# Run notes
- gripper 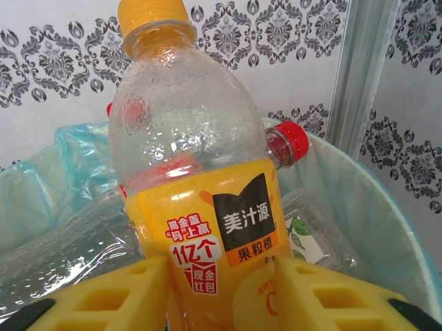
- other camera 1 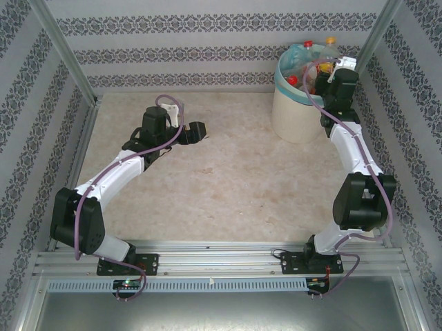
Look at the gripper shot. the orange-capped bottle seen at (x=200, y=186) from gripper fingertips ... 3 centimetres
